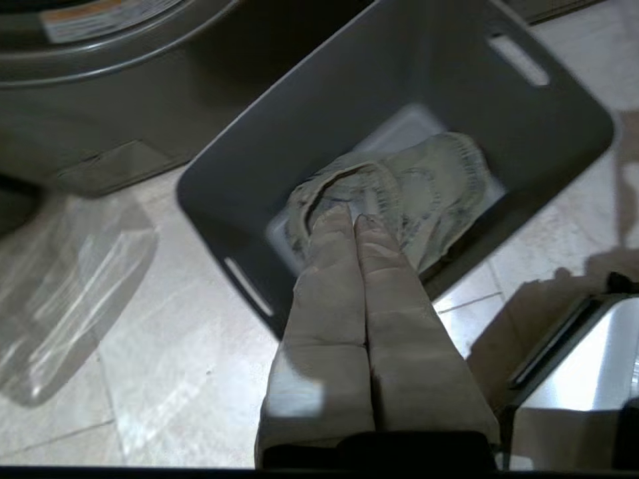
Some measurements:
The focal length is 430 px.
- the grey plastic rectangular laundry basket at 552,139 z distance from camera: 0.475 m
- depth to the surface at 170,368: 0.715 m
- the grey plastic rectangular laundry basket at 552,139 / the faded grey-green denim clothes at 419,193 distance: 0.208 m
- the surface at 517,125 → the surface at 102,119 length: 0.513 m
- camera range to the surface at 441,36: 0.515 m
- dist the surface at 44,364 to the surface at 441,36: 0.821 m
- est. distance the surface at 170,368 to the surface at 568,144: 0.657 m
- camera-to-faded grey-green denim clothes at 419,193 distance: 0.648 m
